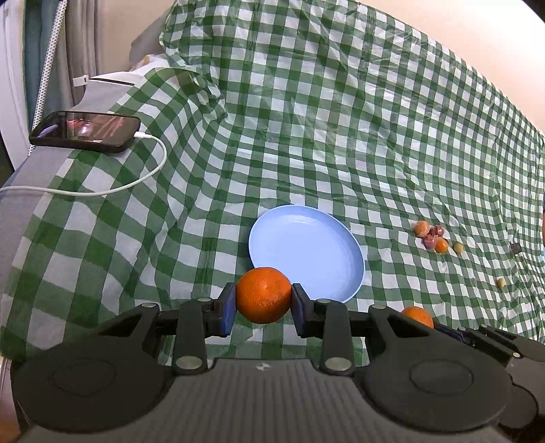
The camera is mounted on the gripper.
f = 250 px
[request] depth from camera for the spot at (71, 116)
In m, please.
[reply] 0.260 m from the camera.
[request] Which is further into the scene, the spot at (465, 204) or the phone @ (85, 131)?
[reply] Farther: the spot at (465, 204)
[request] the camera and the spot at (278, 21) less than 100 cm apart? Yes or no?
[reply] Yes.
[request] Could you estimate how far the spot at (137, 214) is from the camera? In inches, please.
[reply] It's roughly 10.9 in from the lens.
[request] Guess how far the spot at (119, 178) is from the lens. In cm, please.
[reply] 26.5 cm, roughly.
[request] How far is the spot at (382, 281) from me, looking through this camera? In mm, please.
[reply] The depth is 420 mm.
